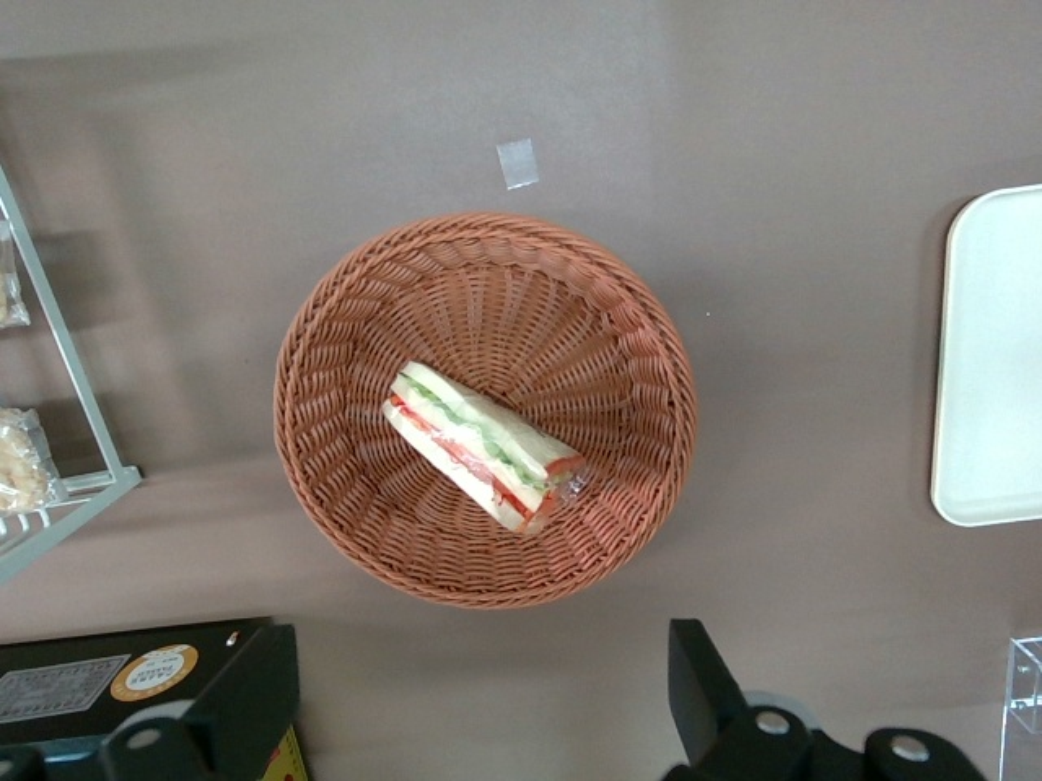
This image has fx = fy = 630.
Question: ok so the sandwich and the basket, which one is further away from the camera in this shot
Reply in plain English.
Answer: That would be the basket.

Question: To pick up the basket, how wide is it across? [centimeters] Reply in plain English.
Answer: Something like 29.3 cm.

